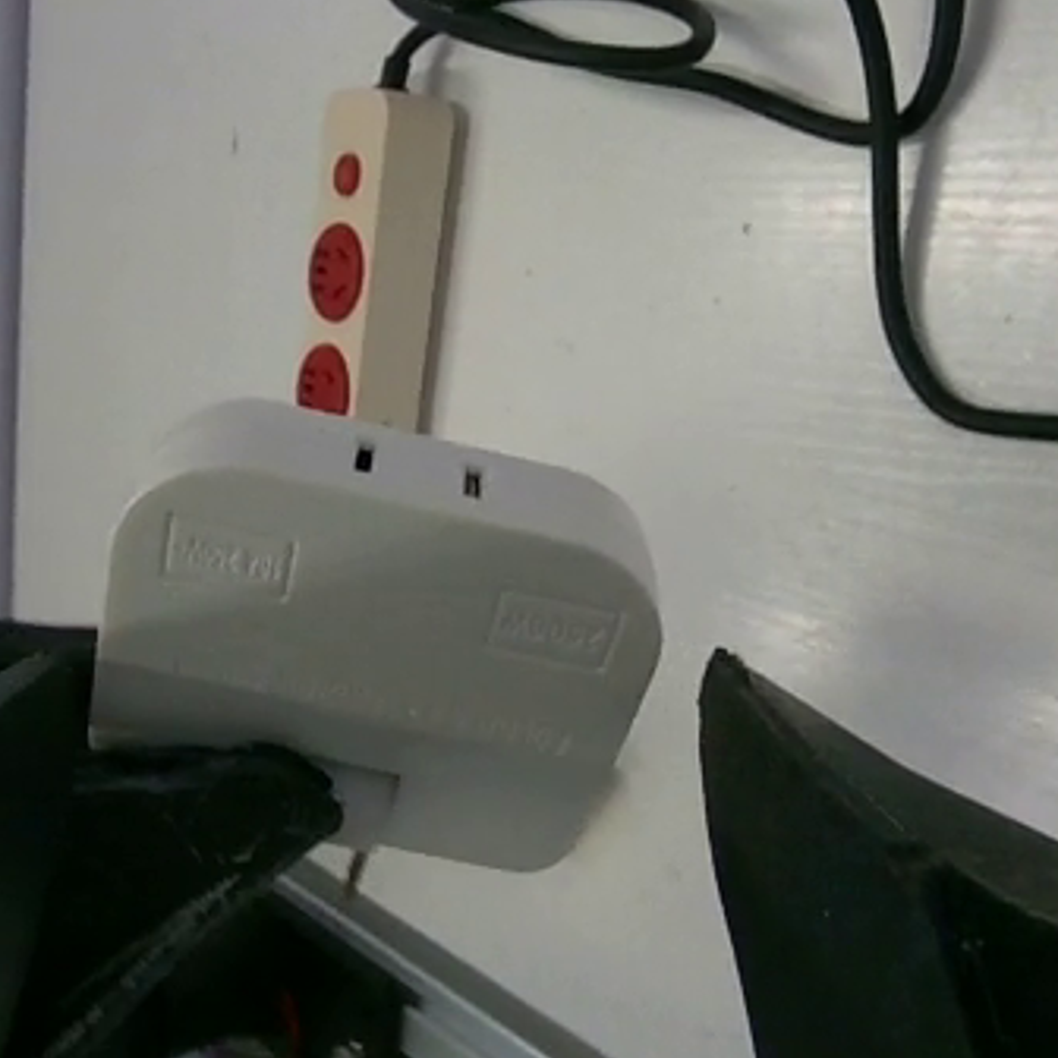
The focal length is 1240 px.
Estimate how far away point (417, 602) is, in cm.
14.0
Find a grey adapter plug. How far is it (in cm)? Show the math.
Pixel: (423, 612)
Endpoints: (111, 573), (641, 700)
Size in pixels = sqrt((641 - 111)^2 + (700 - 573)^2) = 545 px
Actual size: about 6.3 cm
Distance from the camera = focal length * actual size / size in pixels = 1240 * 6.3 / 545 = 14.3 cm
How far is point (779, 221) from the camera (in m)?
0.357
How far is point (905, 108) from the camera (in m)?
0.322
